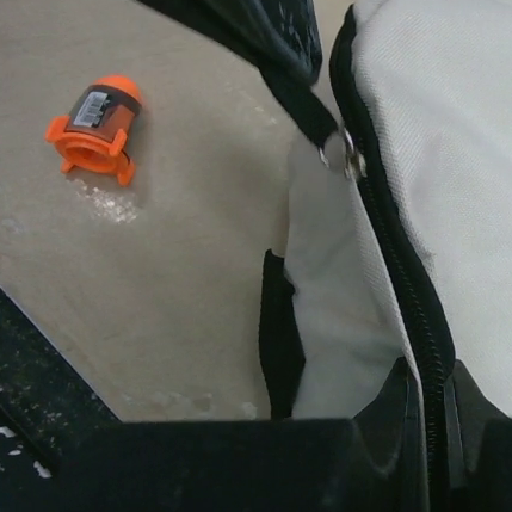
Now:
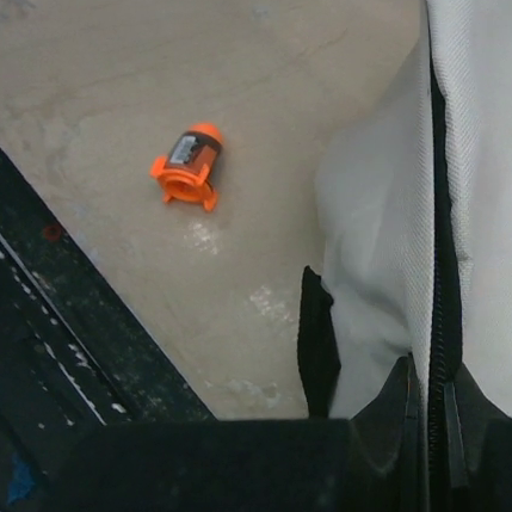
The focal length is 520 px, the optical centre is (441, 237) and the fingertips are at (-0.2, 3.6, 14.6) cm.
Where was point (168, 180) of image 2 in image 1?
[70, 146]
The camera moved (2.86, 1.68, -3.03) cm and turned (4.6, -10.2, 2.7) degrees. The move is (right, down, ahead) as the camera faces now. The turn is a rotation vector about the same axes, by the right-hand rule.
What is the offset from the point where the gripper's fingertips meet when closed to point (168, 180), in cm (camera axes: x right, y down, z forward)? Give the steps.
Same point in image 1: (70, 146)
Lens distortion: small
Corrected for the turn = (70, 146) rotated by (-4.6, 10.2, -2.7) degrees = (195, 209)
Parallax in y = 209 - 180 = 29 px
Pixels from centre = 209 - 237 = -28 px
Depth = (focal length · move down - pixels from centre · move ahead) / parallax = (520 · 1.68 - (-28) · (-3.03)) / 29 = (873.6 - 84.84) / 29 = 788.76 / 29 = 27.2 cm
Right of the camera = (x - centre x) · depth / focal length = (168 - 441) · 27.2 / 520 = -14.3 cm
Down from the camera = (y - centre y) · depth / focal length = (180 - 237) · 27.2 / 520 = -3.0 cm
From the fingertips = (right, down, depth) - fingertips = (-14.3, -3.0, 27.2) - (-0.2, 3.6, 14.6) = (-14.1, -6.6, 12.6) cm
Would closing now pinch that exact spot? no
